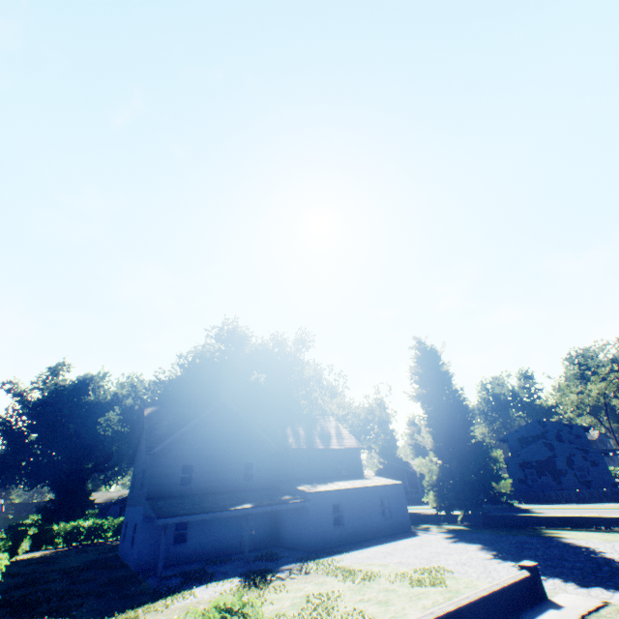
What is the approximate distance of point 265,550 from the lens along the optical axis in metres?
22.4

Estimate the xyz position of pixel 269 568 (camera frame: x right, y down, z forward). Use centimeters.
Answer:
(-225, 1447, 1731)

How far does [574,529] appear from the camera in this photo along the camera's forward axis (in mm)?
19891

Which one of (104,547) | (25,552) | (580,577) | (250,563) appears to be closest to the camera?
(580,577)

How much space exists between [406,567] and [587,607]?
799 centimetres

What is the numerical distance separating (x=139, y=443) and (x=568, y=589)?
31.6 meters

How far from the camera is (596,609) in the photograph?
8812 millimetres

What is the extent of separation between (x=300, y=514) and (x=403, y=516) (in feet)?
31.7

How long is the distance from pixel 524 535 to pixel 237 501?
739 inches

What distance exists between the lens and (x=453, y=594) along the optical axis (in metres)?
11.2

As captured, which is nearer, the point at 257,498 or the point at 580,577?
the point at 580,577

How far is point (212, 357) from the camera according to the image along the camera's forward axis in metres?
49.6

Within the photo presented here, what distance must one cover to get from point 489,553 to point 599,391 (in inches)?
2861

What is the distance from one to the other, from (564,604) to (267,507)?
1607 cm

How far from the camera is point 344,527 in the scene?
75.5ft

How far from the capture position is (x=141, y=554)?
20.0 meters

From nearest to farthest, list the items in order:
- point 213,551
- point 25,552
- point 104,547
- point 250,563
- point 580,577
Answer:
point 580,577, point 250,563, point 213,551, point 104,547, point 25,552

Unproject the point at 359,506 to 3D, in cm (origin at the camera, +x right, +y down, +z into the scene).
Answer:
(393, 1554, 2444)

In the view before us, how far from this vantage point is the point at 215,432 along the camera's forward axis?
25.8m

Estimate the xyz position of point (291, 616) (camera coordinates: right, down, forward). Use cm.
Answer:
(-60, 1036, 1045)

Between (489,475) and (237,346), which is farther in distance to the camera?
(237,346)

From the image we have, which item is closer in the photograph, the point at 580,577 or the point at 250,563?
the point at 580,577

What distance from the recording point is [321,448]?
99.6 ft
